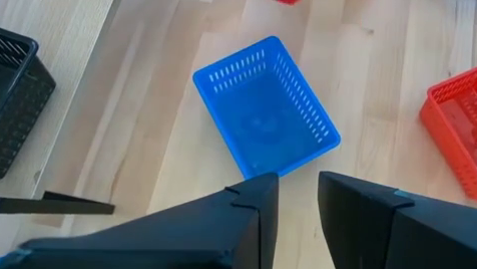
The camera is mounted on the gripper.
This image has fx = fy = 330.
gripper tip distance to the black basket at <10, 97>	216 mm
